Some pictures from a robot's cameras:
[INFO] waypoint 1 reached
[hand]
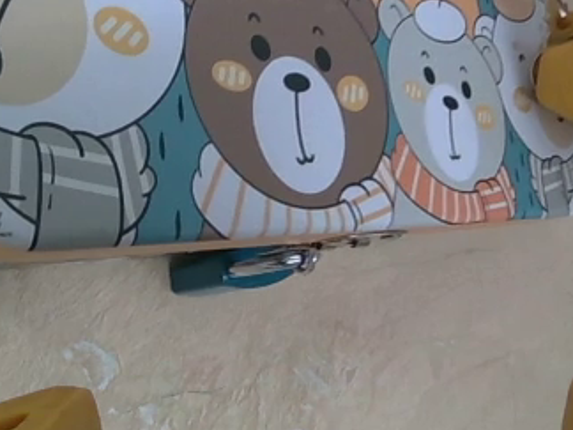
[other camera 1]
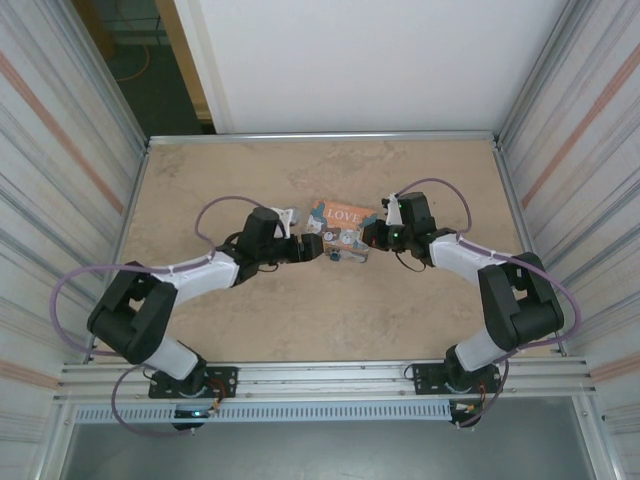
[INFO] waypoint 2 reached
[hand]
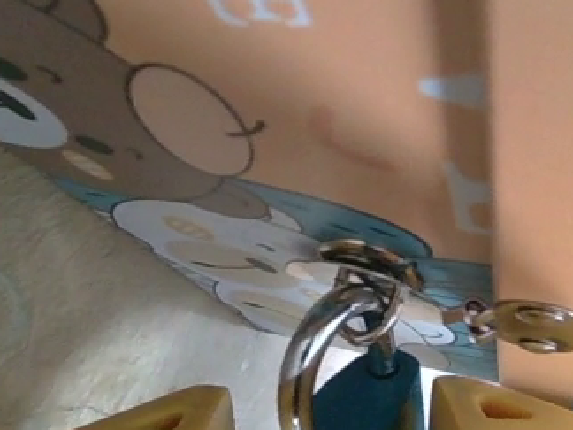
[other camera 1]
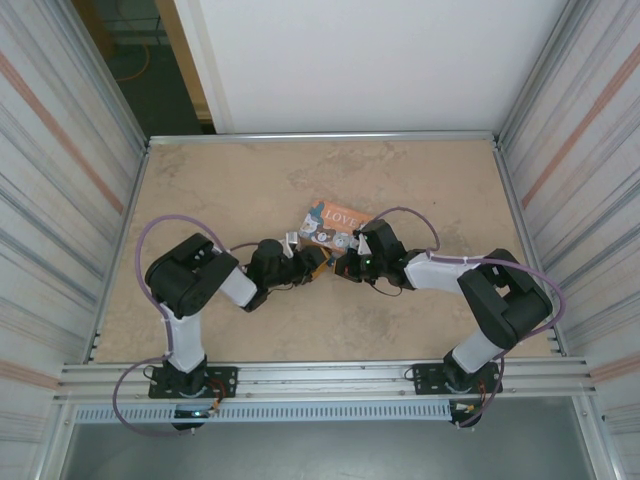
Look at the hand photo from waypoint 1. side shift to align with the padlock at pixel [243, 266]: left by 20 mm
